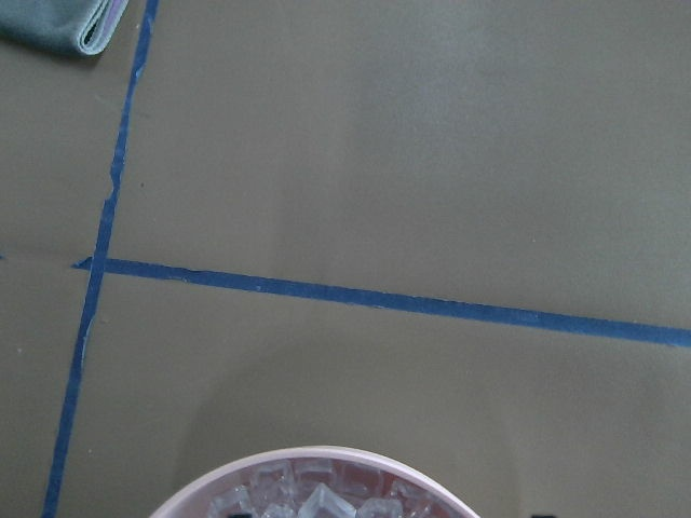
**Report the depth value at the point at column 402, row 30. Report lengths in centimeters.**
In camera coordinates, the point at column 402, row 30 has a depth of 33.5 centimeters.

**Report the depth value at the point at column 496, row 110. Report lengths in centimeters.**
In camera coordinates, the point at column 496, row 110 has a depth of 32.0 centimeters.

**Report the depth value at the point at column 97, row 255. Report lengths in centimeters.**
In camera coordinates, the point at column 97, row 255 has a depth of 34.2 centimeters.

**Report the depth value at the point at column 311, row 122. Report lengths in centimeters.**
In camera coordinates, the point at column 311, row 122 has a depth of 33.5 centimeters.

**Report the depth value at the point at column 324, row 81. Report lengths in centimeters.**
In camera coordinates, the point at column 324, row 81 has a depth of 33.7 centimeters.

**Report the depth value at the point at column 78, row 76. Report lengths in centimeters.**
In camera coordinates, the point at column 78, row 76 has a depth of 36.2 centimeters.

